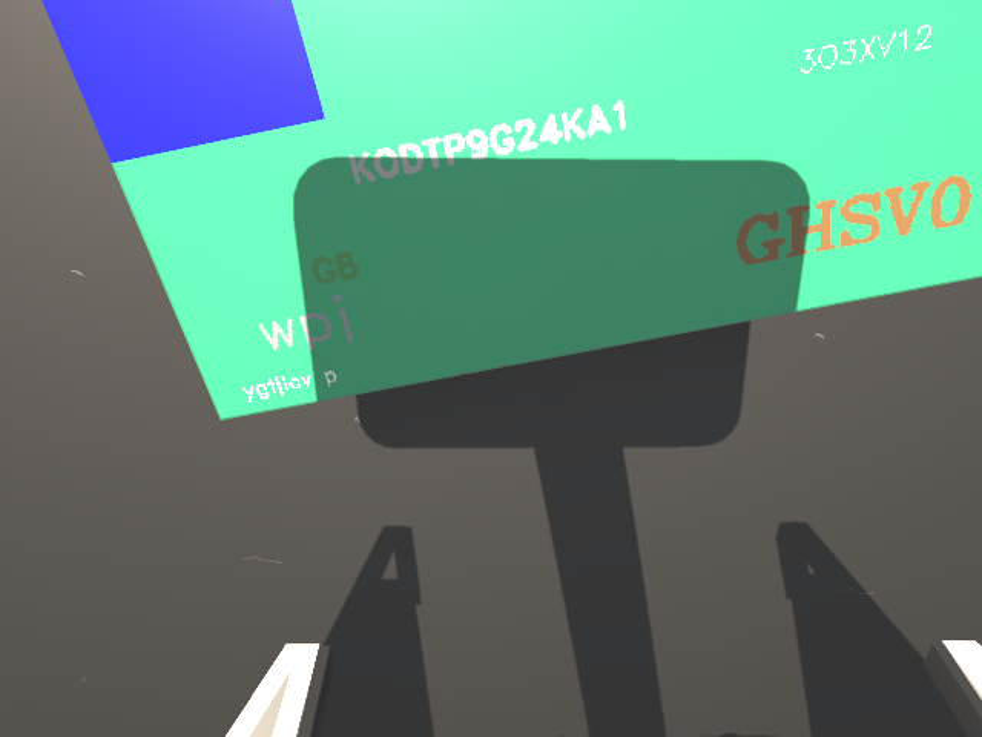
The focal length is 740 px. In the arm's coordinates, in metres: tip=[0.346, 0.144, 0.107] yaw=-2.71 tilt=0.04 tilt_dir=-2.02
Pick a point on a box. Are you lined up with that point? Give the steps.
Box: at (523, 172)
Spot straight below the gripper: (562, 388)
Error right in the image ~ -0.012 m
Error up in the image ~ 0.055 m
Image right, in the arm's axes = (cos(yaw), sin(yaw)) = (cos(-2.71), sin(-2.71)) = (-0.908, -0.418)
Image up, in the arm's axes = (-sin(yaw), cos(yaw)) = (0.418, -0.908)
Move = error right * image right + error up * image up = -0.012 * (-0.908, -0.418) + 0.055 * (0.418, -0.908) = (0.034, -0.045) m
New position = tip + move = (0.346, 0.144) + (0.034, -0.045) = (0.380, 0.099) m
Length of the move = sqrt(0.034**2 + (-0.045)**2) = 0.056 m
Lined up (within 0.02 m)? 0.056 >= 0.02, so no
